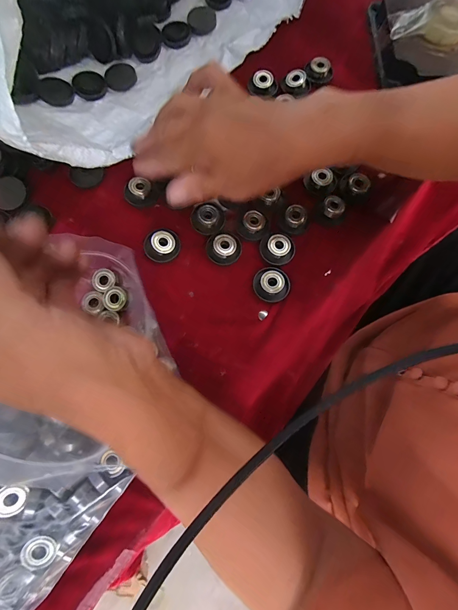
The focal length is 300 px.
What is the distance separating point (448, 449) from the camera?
0.202m

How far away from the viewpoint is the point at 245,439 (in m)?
0.215

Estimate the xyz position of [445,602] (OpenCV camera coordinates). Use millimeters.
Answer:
(109, 150, 152)

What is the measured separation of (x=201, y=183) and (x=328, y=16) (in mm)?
330

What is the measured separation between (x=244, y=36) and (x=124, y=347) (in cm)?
39.4

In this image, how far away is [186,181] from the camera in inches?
9.32

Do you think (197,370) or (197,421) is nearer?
(197,421)

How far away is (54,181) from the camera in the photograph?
29.4 centimetres

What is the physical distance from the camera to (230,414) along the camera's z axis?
0.827ft

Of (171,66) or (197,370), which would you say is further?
(171,66)

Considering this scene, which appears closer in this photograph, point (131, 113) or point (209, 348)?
point (209, 348)

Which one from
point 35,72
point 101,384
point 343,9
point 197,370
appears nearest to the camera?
point 101,384

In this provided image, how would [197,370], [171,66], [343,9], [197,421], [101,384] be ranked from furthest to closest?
[343,9]
[171,66]
[197,370]
[197,421]
[101,384]

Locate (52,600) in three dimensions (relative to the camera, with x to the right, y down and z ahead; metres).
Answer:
(-0.121, 0.203, 0.207)

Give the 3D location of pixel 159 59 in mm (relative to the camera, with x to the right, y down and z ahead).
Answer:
(-79, -277, 339)

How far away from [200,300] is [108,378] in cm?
14.3

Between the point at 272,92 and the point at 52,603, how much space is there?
19.22 inches

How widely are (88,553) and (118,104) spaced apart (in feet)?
1.313

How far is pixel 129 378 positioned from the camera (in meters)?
0.149

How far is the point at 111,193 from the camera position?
298 mm

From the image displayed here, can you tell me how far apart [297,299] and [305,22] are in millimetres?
345

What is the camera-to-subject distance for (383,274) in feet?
1.299

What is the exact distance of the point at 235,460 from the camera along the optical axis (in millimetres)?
192
